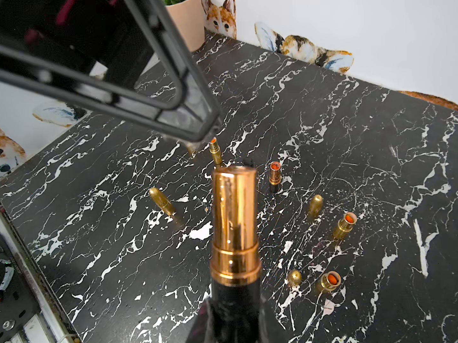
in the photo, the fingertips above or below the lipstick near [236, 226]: below
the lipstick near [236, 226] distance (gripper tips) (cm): 5
